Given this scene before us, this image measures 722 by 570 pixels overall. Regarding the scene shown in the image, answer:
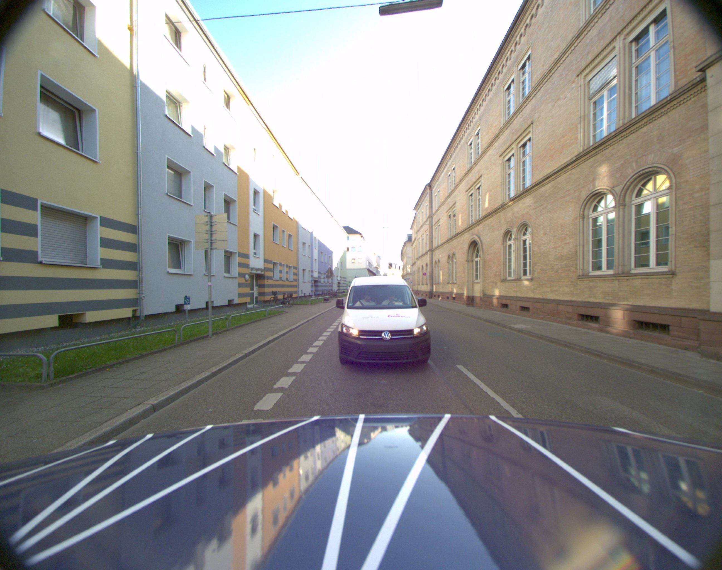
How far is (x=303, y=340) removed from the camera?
26.0ft

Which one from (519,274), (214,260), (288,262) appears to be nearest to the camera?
(214,260)

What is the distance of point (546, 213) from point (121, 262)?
15012 mm

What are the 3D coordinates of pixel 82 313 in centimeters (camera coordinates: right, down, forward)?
(-695, 63, 630)

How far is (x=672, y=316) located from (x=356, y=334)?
25.1 ft

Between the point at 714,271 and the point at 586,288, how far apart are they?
142 inches

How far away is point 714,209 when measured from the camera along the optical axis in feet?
16.3

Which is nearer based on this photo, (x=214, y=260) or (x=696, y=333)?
(x=696, y=333)

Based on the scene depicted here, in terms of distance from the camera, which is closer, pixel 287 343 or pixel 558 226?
pixel 287 343

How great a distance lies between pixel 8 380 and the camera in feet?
13.3

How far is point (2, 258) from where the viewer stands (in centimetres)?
490

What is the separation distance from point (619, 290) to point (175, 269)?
49.7ft

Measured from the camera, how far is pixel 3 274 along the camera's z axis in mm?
4926

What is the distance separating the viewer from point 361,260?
66.5 metres

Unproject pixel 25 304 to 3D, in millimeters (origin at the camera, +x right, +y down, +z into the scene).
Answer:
(-6964, 334, 5246)

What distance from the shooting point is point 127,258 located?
7.50m

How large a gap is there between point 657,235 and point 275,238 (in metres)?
19.3

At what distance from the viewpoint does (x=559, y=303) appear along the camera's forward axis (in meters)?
9.71

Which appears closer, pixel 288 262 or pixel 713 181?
pixel 713 181

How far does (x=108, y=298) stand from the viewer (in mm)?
6954

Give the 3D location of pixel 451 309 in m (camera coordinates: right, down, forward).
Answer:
(6.06, 1.52, 17.36)

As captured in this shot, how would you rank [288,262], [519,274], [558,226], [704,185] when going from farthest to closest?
[288,262] > [519,274] > [558,226] > [704,185]

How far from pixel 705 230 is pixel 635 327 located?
2713mm
